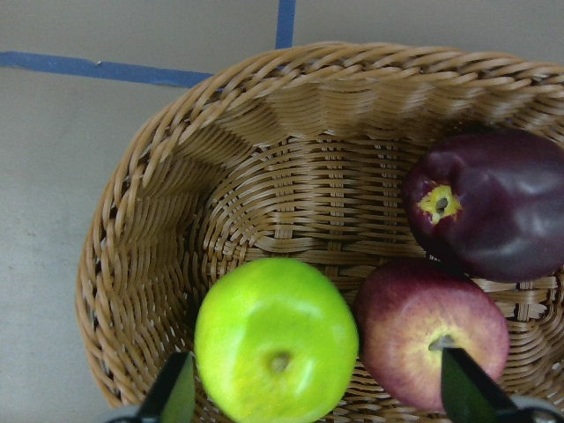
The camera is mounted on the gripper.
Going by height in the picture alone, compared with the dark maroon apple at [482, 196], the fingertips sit lower.
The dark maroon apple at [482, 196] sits 18.7 centimeters from the camera.
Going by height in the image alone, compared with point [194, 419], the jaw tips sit higher.
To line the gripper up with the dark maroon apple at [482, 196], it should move 7.9 centimeters right and 6.1 centimeters up.
